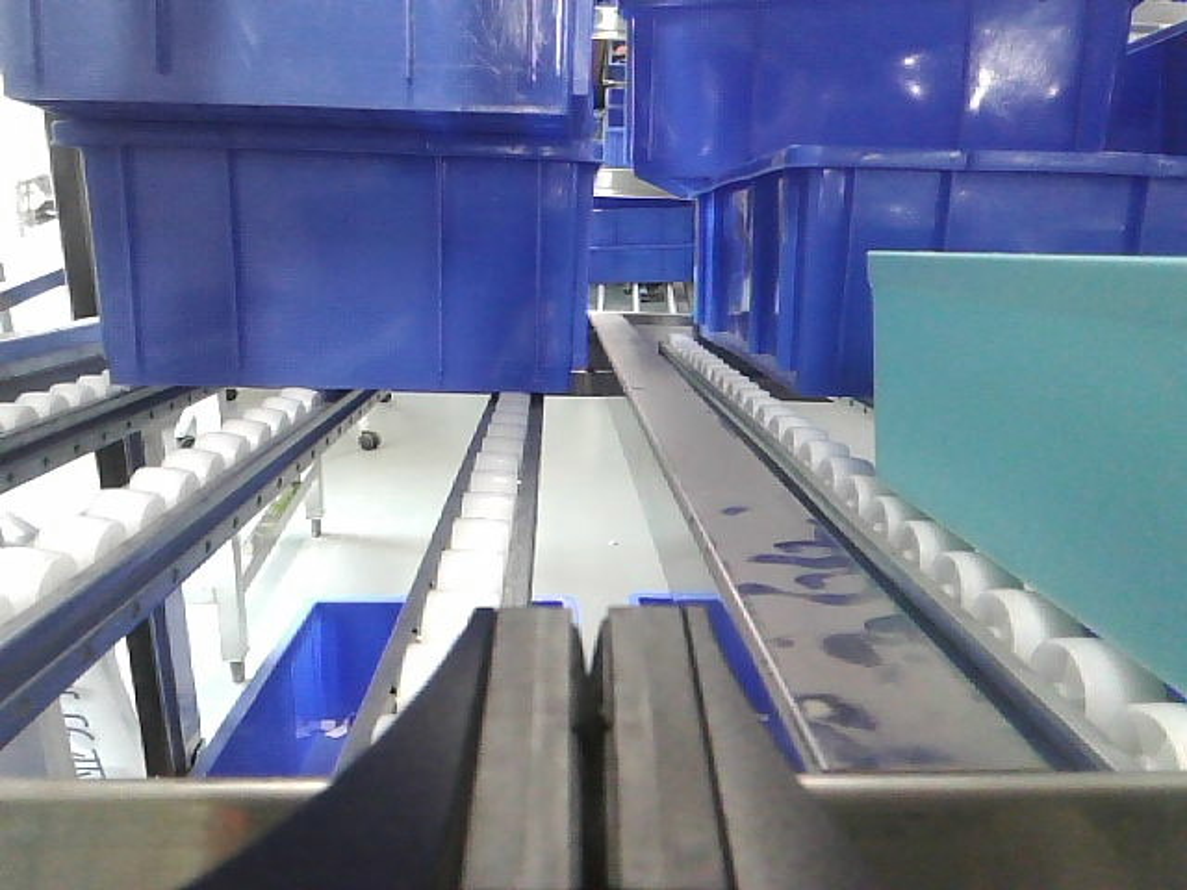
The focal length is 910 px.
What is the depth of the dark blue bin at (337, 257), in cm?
58.6
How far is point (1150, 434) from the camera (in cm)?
25.8
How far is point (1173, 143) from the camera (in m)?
0.810
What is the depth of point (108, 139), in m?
0.575
